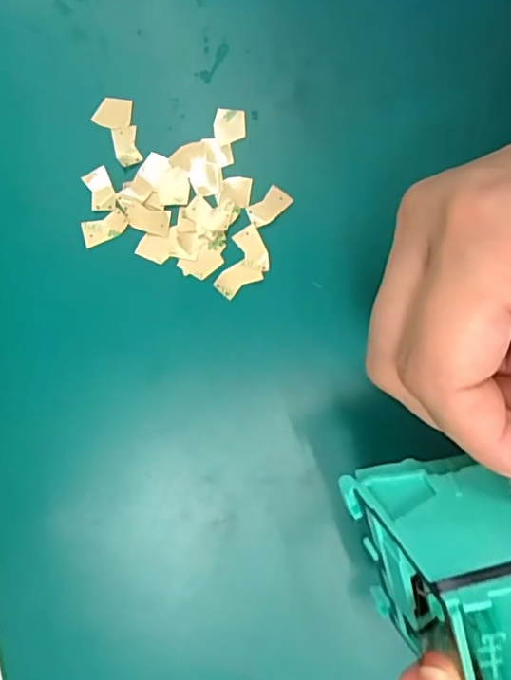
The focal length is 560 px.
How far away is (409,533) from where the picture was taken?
16.6 centimetres

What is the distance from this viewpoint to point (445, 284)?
13.8 cm

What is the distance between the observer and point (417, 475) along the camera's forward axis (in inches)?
6.91

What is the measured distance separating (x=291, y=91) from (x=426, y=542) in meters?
0.18

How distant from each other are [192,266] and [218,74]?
0.09 metres

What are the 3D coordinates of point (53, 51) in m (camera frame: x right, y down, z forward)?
(-0.095, -0.136, 0.232)

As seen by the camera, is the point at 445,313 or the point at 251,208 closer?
the point at 445,313

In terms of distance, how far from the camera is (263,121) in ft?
0.79

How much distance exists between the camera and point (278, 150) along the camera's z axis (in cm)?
24.1

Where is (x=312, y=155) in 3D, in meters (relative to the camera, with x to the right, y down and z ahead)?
(0.025, -0.086, 0.242)

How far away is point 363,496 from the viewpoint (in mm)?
176

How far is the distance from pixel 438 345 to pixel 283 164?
0.435ft

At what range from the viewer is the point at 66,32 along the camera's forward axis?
230mm

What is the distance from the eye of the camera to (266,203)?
239 millimetres

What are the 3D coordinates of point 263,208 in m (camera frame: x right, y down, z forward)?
(0.003, -0.061, 0.239)

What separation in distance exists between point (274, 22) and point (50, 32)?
0.352 feet

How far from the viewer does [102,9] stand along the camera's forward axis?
229mm

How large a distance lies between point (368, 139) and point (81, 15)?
0.482 feet

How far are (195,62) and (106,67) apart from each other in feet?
0.14
